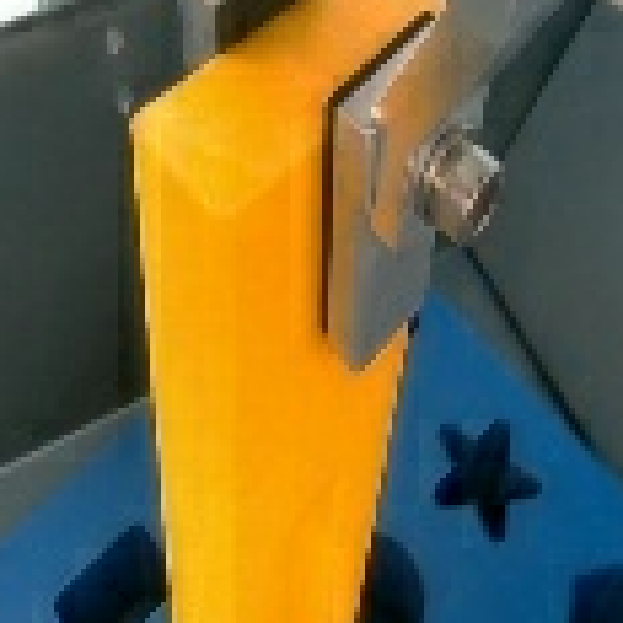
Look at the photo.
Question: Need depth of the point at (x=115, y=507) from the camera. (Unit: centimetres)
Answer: About 33.4 centimetres

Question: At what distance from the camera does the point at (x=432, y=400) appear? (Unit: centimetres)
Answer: About 37.1 centimetres

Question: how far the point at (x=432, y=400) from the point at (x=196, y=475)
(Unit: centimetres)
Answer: About 22.4 centimetres

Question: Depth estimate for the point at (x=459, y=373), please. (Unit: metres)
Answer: About 0.379 metres

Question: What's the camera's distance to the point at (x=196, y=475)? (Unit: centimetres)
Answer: About 15.9 centimetres

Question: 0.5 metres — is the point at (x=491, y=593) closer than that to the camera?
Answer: Yes

